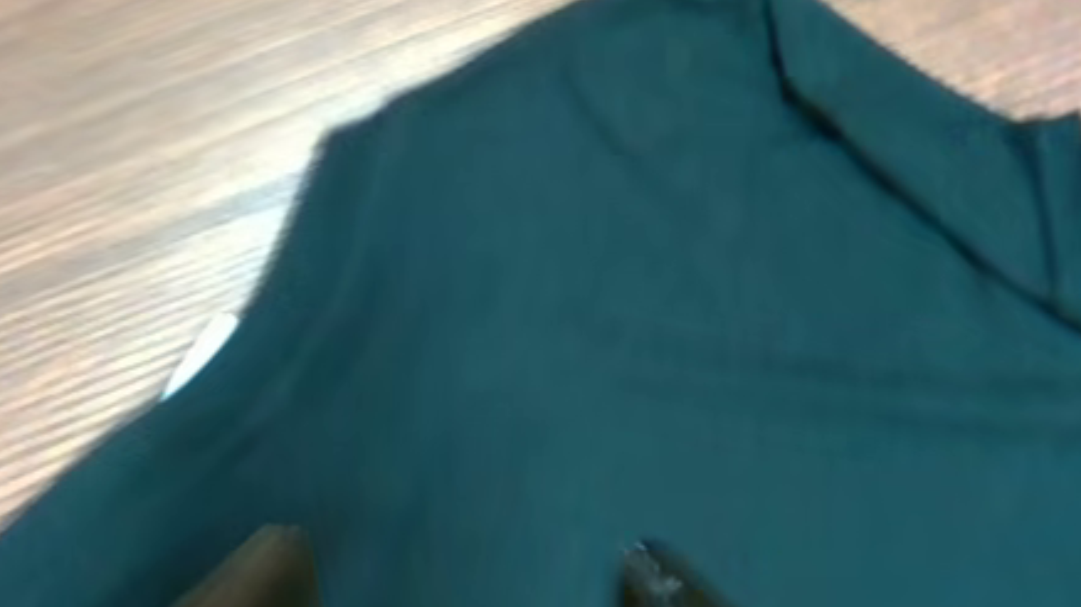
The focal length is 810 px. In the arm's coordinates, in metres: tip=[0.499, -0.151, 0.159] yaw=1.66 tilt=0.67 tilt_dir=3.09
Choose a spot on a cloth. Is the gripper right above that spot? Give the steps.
Cloth: at (726, 304)
Going straight down, the gripper lands at: (409, 499)
Error right in the image ≈ 0.108 m
Error up in the image ≈ 0.066 m
Image right, in the arm's axes = (cos(yaw), sin(yaw)) = (cos(1.66), sin(1.66)) = (-0.089, 0.996)
Image up, in the arm's axes = (-sin(yaw), cos(yaw)) = (-0.996, -0.089)
Move = error right × image right + error up × image up = 0.108 × (-0.089, 0.996) + 0.066 × (-0.996, -0.089) = (-0.075, 0.102) m
Goal = tip + move = (0.499, -0.151) + (-0.075, 0.102) = (0.424, -0.049) m
Length of the move = √((-0.075)² + 0.102²) = 0.127 m
Lined up (within 0.02 m)? 0.127 ≥ 0.02, so no
